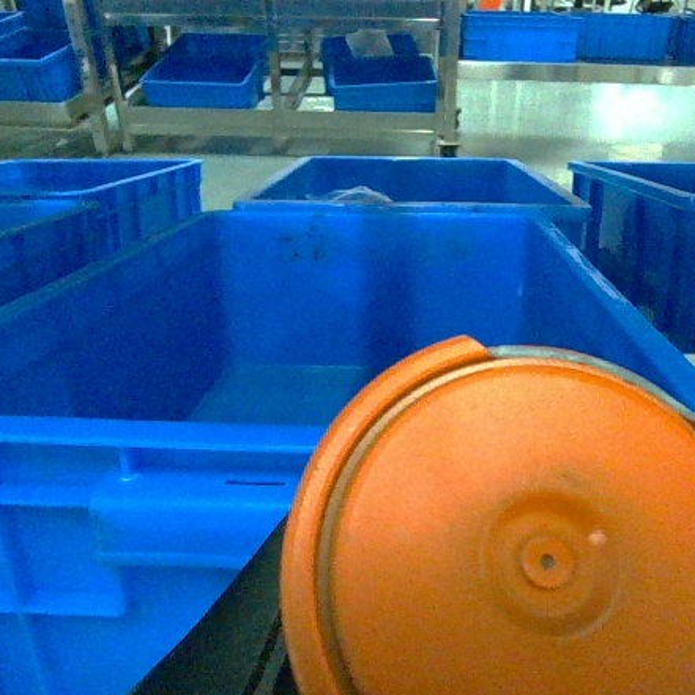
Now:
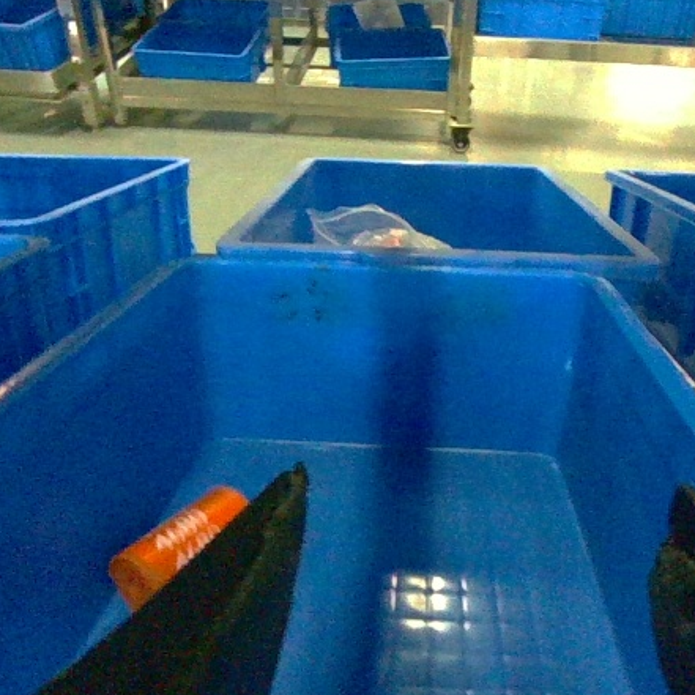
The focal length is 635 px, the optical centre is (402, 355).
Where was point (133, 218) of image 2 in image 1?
[156, 203]
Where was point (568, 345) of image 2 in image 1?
[519, 275]
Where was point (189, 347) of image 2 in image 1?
[212, 281]
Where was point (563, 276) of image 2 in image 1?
[511, 216]
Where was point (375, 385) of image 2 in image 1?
[364, 314]
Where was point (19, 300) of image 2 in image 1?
[75, 247]
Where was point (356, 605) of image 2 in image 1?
hidden
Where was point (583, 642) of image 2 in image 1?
hidden
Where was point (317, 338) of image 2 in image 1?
[315, 274]
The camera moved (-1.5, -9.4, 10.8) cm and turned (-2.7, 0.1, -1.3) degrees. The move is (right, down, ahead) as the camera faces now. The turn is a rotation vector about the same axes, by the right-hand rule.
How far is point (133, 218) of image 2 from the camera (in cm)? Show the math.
Match in image 1: (156, 203)
Lens distortion: small
With the camera's turn undone = (156, 203) rotated by (2.7, -0.1, 1.3) degrees = (155, 165)
Disparity in y = 165 - 218 = -53 px
Pixels from centre = 165 - 355 = -190 px
Depth = (focal length * move down - pixels from centre * move ahead) / disparity = (635 * (-9.4) - (-190) * 10.8) / (-53) = (-5969 - (-2052)) / (-53) = -3917 / (-53) = 73.9 cm
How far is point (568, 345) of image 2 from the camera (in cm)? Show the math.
Match in image 1: (519, 275)
Lens distortion: small
With the camera's turn undone = (519, 275) rotated by (2.7, -0.1, 1.3) degrees = (521, 247)
Disparity in y = 247 - 345 = -98 px
Pixels from centre = 247 - 355 = -108 px
Depth = (focal length * move down - pixels from centre * move ahead) / disparity = (635 * (-9.4) - (-108) * 10.8) / (-98) = (-5969 - (-1166.4)) / (-98) = -4802.6 / (-98) = 49.0 cm
